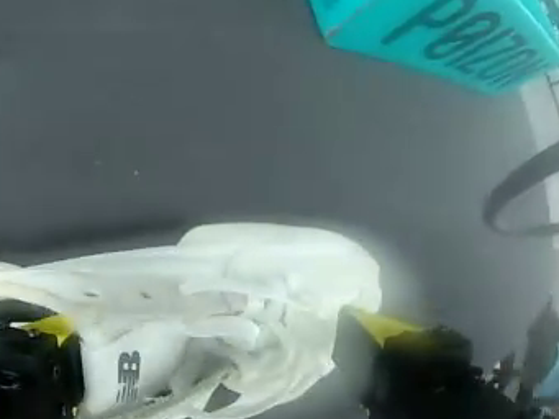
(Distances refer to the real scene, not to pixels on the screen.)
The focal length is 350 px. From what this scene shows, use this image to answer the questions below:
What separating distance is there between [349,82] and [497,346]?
40.4cm

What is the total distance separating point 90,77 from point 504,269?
52.3 centimetres

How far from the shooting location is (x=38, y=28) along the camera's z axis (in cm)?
16.5

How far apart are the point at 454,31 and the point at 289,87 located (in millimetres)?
186

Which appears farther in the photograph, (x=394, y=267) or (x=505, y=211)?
(x=505, y=211)

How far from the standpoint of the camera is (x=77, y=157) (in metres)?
0.174

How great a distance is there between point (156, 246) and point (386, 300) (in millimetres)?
192

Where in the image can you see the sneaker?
[141,311]

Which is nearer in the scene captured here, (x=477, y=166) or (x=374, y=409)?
(x=374, y=409)

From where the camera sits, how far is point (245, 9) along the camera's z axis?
9.87 inches

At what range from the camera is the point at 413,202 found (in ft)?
1.030

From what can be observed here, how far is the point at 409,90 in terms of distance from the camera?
1.125 feet

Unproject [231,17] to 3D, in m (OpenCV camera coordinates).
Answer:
(-0.034, -0.152, 0.243)

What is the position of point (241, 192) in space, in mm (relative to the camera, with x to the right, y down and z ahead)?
(-25, -11, 225)

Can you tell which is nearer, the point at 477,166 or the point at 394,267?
the point at 394,267

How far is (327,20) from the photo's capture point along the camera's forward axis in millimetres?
274

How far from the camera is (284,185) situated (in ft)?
0.796

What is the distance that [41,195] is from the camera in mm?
161
